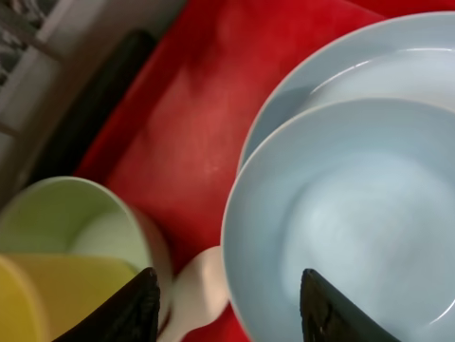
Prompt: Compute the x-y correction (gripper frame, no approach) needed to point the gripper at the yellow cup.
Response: left by 109 millimeters / down by 48 millimeters

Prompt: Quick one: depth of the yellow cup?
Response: about 150 millimeters

